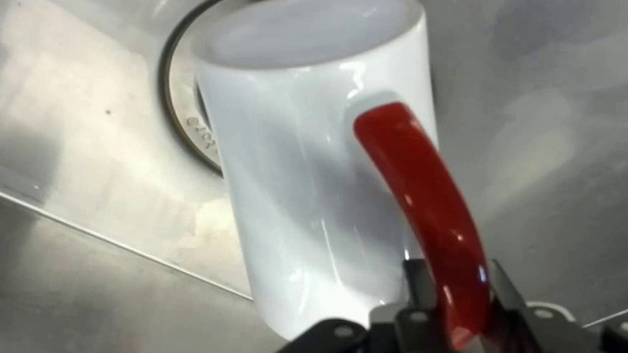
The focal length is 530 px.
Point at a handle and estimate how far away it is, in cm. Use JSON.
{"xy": [389, 132], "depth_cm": 14.3}
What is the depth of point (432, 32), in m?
0.199
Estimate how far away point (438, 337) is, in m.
0.118
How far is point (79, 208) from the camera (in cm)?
27.6
